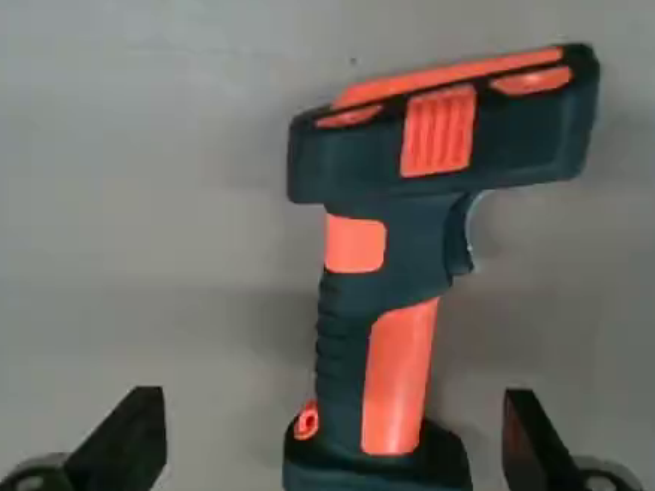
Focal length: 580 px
The scanner at (424, 276), relative to the gripper: left side or right side?
A) right
B) left
-> A)
